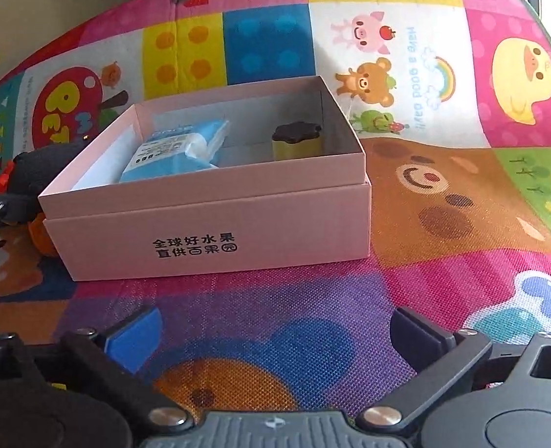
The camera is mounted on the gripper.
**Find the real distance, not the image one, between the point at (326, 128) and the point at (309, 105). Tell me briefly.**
That's roughly 6.6 cm.

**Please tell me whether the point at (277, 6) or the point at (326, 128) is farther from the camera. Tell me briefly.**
That would be the point at (277, 6).

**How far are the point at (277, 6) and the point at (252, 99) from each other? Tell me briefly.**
My estimate is 13.2 cm.

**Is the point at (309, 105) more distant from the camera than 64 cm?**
no

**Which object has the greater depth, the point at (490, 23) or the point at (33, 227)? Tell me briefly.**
The point at (490, 23) is the more distant one.

